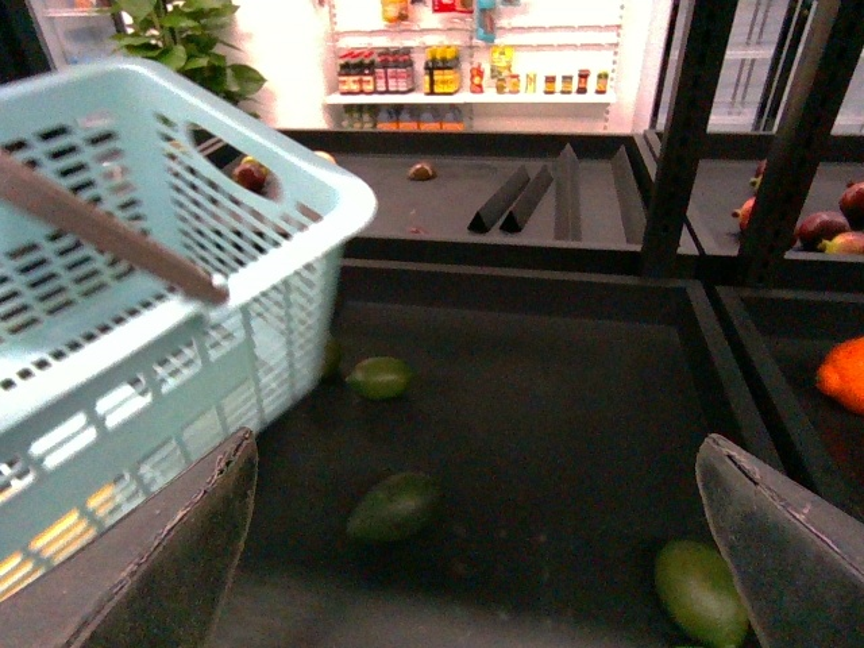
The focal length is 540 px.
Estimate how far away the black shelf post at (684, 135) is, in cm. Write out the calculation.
Physical span: about 4.9 cm
Opposite edges: (666, 131), (702, 140)
Span in the image = sqrt((702 - 666)^2 + (140 - 131)^2) = 37 px
Distance from the camera = focal length * physical span / span in the image = 540 * 4.9 / 37 = 71.5 cm
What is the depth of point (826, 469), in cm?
52.4
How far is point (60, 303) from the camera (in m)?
0.445
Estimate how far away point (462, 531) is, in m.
0.548
